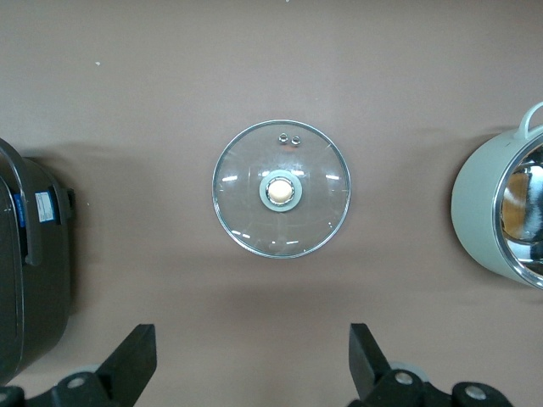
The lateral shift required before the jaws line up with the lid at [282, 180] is 22 mm right.
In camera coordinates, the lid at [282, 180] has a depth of 533 mm.
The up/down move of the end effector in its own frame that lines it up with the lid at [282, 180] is 73 mm up.
